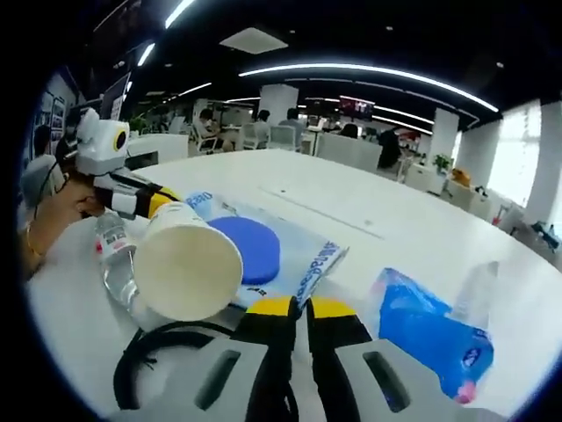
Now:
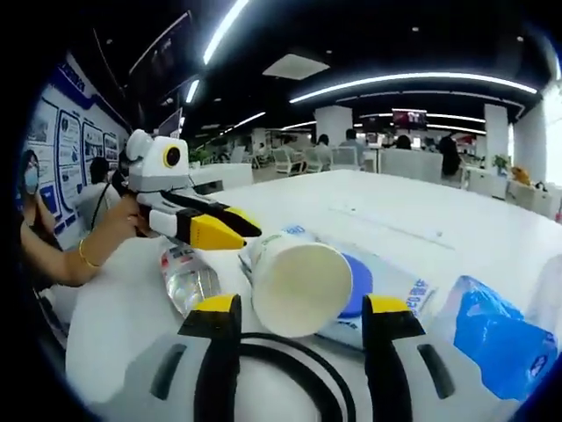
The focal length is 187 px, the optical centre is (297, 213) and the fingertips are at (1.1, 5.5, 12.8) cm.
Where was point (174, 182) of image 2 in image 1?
[117, 163]
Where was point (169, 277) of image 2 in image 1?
[103, 264]
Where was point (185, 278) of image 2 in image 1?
[119, 265]
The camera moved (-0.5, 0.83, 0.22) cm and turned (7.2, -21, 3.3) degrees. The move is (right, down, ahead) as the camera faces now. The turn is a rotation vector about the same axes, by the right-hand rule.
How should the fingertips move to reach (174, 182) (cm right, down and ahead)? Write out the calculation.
Same point in image 1: (117, 163)
Lens distortion: too large to triangulate
Depth by eye ≈ 18.6 cm
Right of the camera ≈ -14.8 cm
Down from the camera ≈ -3.8 cm
From the fingertips = (right, down, depth) − fingertips = (-14.8, -3.8, 18.6) − (1.1, 5.5, 12.8) = (-15.9, -9.3, 5.8) cm
Between the fingers? no
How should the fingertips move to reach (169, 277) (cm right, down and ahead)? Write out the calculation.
Same point in image 1: (103, 264)
Lens distortion: too large to triangulate
Depth by eye ≈ 13.3 cm
Right of the camera ≈ -11.7 cm
Down from the camera ≈ 5.8 cm
From the fingertips = (right, down, depth) − fingertips = (-11.7, 5.8, 13.3) − (1.1, 5.5, 12.8) = (-12.8, 0.3, 0.5) cm
Between the fingers? no
